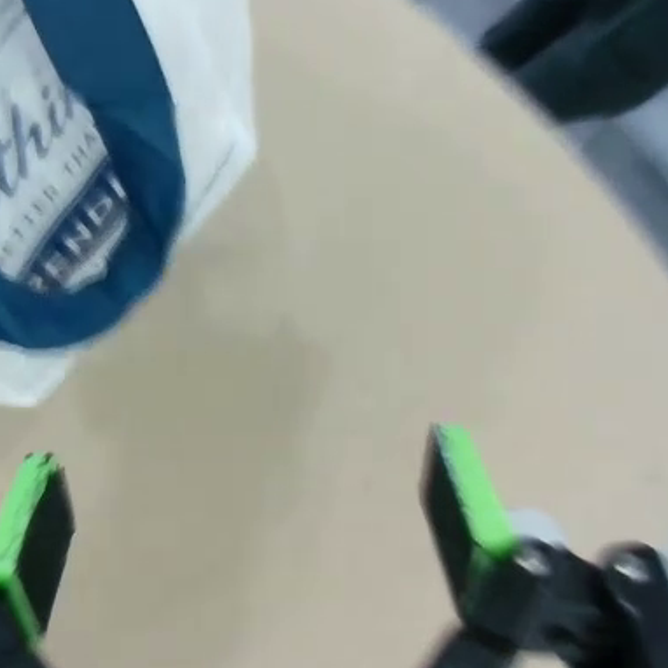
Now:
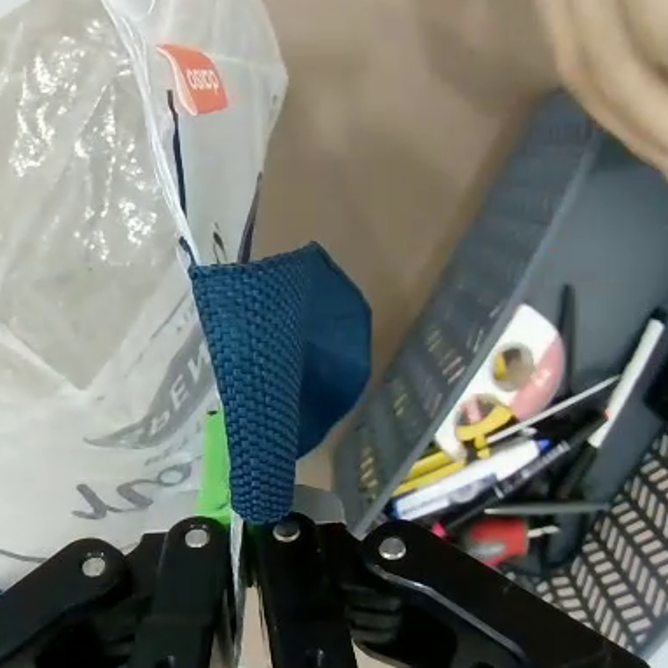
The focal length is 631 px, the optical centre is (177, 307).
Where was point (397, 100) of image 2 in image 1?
[344, 239]
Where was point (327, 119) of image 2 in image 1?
[284, 239]
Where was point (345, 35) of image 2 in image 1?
[318, 177]
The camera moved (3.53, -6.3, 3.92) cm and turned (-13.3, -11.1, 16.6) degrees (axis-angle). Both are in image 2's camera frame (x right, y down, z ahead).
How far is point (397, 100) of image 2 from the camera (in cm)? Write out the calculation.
In image 1: (344, 239)
Lens distortion: too large to triangulate
Depth ≈ 33.2 cm
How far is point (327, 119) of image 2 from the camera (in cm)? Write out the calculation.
In image 1: (284, 239)
Lens distortion: too large to triangulate
Depth ≈ 34.1 cm
